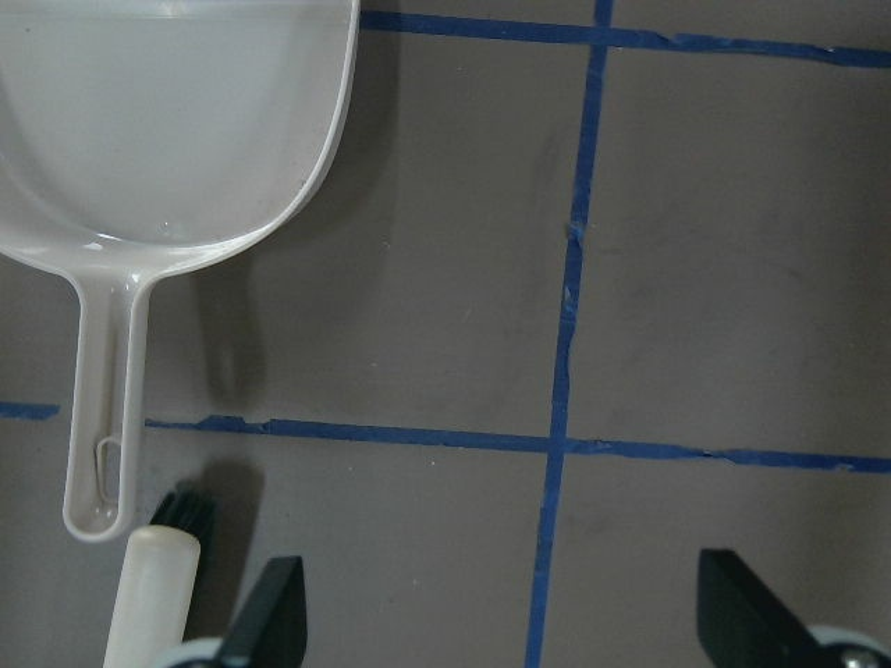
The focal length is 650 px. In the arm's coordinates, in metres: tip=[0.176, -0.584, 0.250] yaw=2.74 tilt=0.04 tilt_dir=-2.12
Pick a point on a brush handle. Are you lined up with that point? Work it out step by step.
Brush handle: pixel (159, 569)
Spot straight below the gripper: (466, 395)
Offset right in the picture ~ -0.178 m
Offset up in the picture ~ -0.088 m
Picture right, in the arm's axes = (cos(yaw), sin(yaw)) = (cos(2.74), sin(2.74)) = (-0.920, 0.391)
Picture up, in the arm's axes = (-sin(yaw), cos(yaw)) = (-0.391, -0.920)
Move = offset right * picture right + offset up * picture up = -0.178 * (-0.920, 0.391) + (-0.088) * (-0.391, -0.920) = (0.198, 0.011) m
Target = tip + move = (0.176, -0.584) + (0.198, 0.011) = (0.374, -0.573) m
Length of the move = sqrt(0.198**2 + 0.011**2) = 0.198 m
Lined up (within 0.02 m)? 0.198 >= 0.02, so no
